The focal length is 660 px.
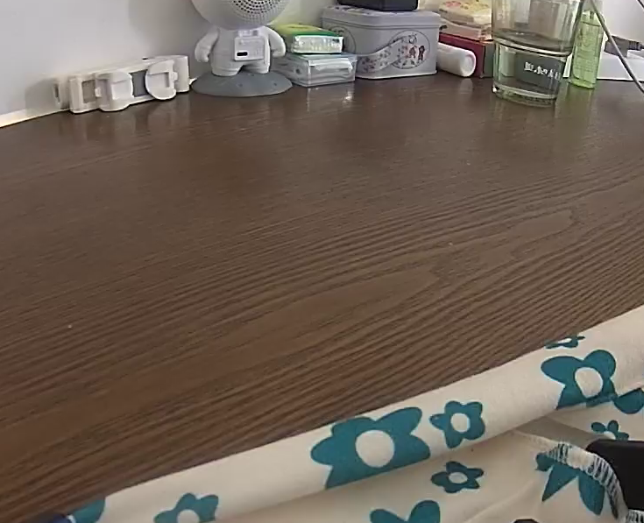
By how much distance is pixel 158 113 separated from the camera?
478 millimetres

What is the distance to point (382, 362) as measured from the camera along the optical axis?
0.223 metres

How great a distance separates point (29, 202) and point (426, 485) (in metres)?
0.269

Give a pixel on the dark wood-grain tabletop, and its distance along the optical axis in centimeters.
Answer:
(205, 280), 26.5 centimeters

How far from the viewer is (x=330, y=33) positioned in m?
0.577

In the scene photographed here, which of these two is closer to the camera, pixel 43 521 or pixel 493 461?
pixel 43 521

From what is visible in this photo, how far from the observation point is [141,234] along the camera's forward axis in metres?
0.300

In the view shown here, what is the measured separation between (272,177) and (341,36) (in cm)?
26.1

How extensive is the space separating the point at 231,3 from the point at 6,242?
0.293 metres

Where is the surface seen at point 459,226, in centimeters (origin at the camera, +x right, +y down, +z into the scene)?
(6.9, -1.9, 32.4)

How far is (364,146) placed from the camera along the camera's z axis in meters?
0.424

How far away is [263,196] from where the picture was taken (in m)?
0.344

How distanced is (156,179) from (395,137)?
17.0 centimetres

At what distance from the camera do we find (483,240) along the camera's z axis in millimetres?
312

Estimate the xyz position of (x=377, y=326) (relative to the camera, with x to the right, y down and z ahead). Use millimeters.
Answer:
(21, 24, 242)

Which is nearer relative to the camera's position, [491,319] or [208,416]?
[208,416]

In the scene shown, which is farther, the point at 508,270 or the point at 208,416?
the point at 508,270

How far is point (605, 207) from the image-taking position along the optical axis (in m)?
0.369
